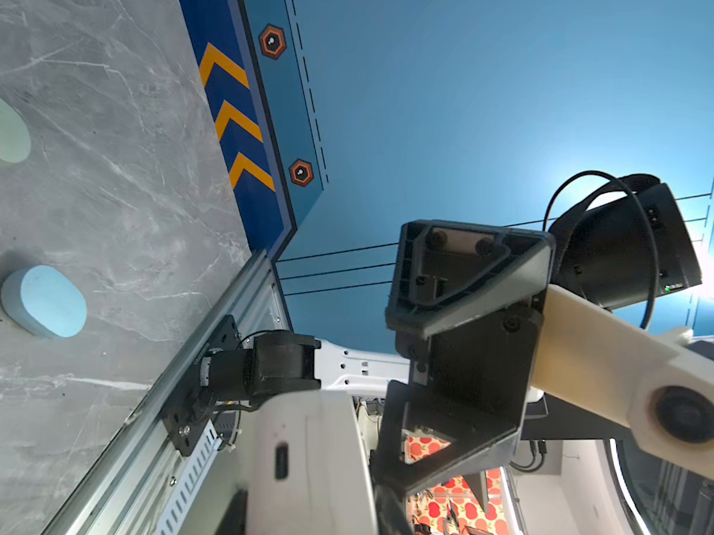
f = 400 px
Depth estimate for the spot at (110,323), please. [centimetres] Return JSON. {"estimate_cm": 35.4}
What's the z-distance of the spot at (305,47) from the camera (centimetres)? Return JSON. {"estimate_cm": 64.0}
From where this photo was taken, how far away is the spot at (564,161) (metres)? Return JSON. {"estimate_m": 0.696}
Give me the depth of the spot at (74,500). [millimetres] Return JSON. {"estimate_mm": 297}
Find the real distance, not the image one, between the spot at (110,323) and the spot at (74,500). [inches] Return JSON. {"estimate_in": 5.6}
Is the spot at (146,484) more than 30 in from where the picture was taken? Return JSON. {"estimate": false}
